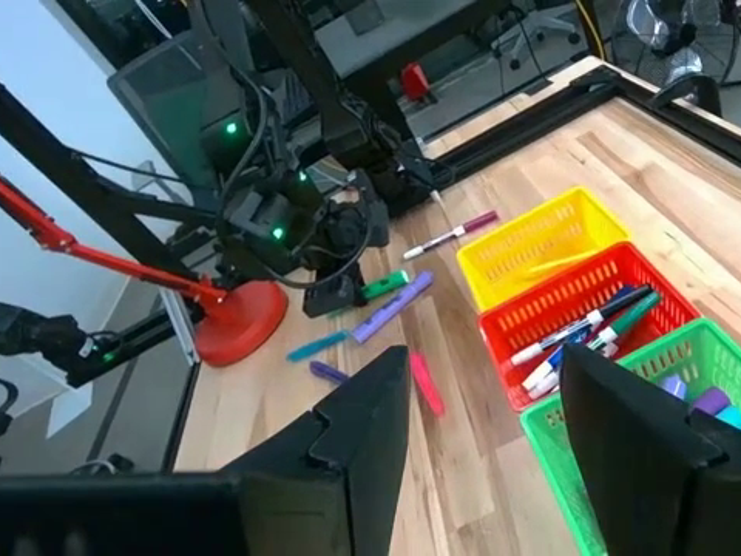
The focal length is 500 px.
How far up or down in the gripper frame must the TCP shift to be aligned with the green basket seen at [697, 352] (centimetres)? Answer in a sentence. The up/down offset of the green basket seen at [697, 352] from the tool axis, in the end effector's frame, is 12.0 centimetres down.
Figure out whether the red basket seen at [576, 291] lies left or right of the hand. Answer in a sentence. The lateral correction needed for the red basket seen at [576, 291] is to the right.
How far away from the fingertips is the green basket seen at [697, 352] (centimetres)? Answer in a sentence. The distance from the fingertips to the green basket seen at [697, 352] is 30.4 centimetres.
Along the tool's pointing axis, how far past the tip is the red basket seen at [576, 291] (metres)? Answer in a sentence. The approach depth from the fingertips to the red basket seen at [576, 291] is about 0.326 metres.
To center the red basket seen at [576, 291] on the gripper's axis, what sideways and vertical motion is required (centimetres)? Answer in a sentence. Aligning the claw with the red basket seen at [576, 291] in the tool frame takes 11.1 centimetres right and 11.6 centimetres down.
